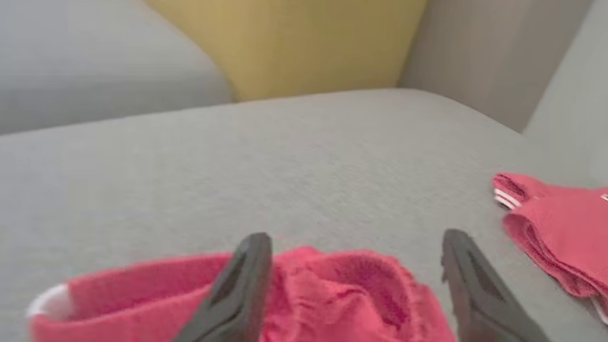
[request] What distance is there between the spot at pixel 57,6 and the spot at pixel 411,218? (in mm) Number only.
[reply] 539
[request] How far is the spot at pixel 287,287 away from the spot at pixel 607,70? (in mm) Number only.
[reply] 873
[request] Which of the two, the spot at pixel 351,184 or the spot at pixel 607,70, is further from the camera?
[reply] spot at pixel 607,70
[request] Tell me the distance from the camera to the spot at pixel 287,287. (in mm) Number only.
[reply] 145
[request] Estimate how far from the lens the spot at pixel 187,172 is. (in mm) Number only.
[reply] 313
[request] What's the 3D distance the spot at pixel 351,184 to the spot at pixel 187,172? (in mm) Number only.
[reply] 121
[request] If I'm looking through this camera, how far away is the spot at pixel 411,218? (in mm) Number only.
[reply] 320
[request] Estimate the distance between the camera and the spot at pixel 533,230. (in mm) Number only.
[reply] 317
